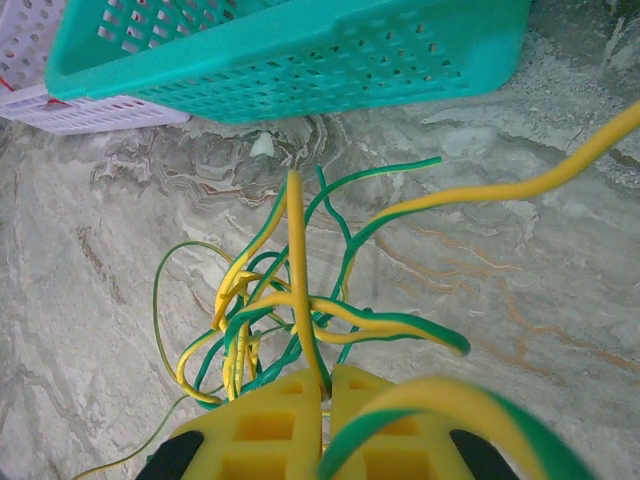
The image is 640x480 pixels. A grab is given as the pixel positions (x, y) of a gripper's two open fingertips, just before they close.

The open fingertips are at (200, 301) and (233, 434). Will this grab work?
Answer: Yes

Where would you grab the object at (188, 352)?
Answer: [[179, 388], [237, 330]]

